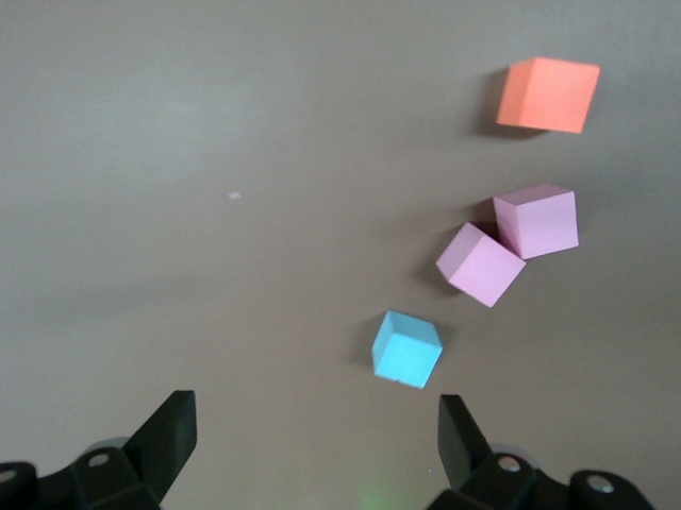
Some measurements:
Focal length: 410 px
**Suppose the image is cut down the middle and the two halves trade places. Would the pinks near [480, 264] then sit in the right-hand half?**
no

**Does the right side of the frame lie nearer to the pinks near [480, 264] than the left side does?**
yes

